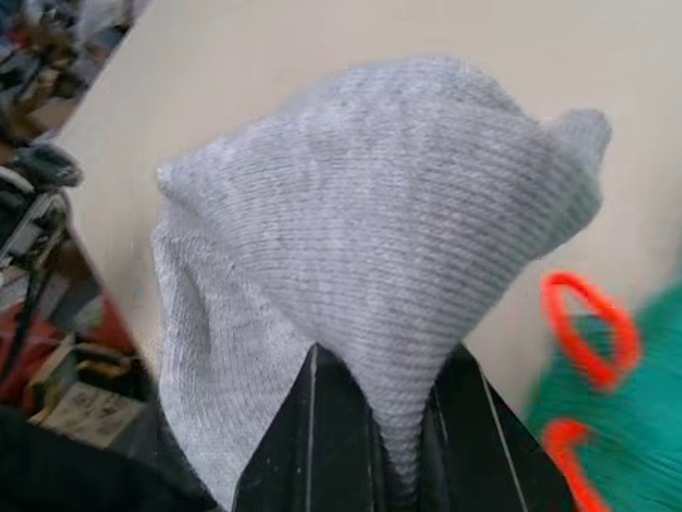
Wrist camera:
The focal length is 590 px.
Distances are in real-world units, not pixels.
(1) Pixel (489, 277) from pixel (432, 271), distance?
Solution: 0.8 centimeters
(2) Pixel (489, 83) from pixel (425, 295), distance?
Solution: 4.0 centimeters
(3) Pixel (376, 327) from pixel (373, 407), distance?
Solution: 0.9 centimeters
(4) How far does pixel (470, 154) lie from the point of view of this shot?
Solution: 6.8 centimeters
